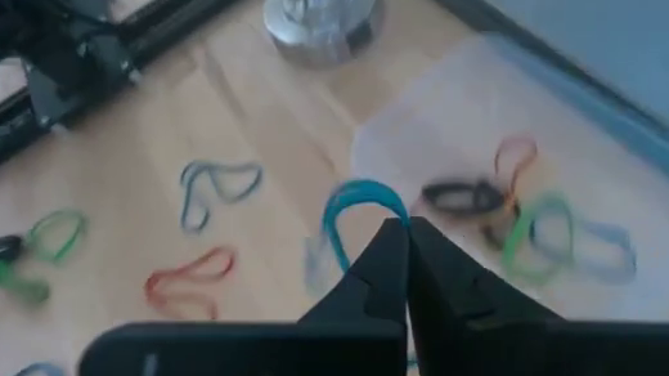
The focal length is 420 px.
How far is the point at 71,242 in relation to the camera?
428 millimetres

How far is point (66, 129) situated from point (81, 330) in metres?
0.247

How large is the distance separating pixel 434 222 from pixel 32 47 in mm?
439

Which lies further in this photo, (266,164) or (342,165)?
(266,164)

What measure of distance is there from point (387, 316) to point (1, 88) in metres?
0.666

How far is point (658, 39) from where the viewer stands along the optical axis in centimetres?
33.7

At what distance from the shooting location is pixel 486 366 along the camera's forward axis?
55 millimetres

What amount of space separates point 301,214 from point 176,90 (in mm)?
230

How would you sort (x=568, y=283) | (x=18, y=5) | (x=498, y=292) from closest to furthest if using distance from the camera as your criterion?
1. (x=498, y=292)
2. (x=568, y=283)
3. (x=18, y=5)

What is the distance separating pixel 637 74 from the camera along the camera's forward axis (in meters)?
0.329

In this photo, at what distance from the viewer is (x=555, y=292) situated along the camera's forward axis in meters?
0.283

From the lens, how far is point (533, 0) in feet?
1.288

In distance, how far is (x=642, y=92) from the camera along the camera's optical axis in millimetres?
321

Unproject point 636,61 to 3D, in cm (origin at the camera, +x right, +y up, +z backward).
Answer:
(25.4, 10.7, -33.4)

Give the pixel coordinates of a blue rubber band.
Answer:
(363, 204)

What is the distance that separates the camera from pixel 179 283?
0.374 meters

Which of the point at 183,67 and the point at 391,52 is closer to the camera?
the point at 391,52

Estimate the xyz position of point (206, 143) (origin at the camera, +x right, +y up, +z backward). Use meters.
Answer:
(-0.130, 0.046, -0.434)
